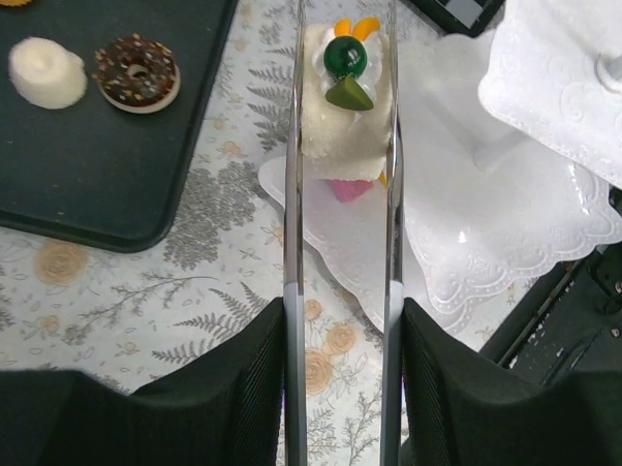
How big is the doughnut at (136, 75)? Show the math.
Physical size ≈ 6.9 cm
Opposite edges: (119, 38), (155, 111)
Size in pixels = sqrt((155 - 119)^2 + (111 - 38)^2) = 81 px
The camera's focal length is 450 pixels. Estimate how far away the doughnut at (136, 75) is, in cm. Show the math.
Distance from the camera = focal length * physical size / size in pixels = 450 * 6.9 / 81 = 38.3 cm
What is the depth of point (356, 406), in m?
0.422
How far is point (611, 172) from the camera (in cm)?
21.5
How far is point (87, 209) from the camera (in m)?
0.387
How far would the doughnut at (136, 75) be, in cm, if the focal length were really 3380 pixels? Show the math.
Distance from the camera = focal length * physical size / size in pixels = 3380 * 6.9 / 81 = 287.9 cm
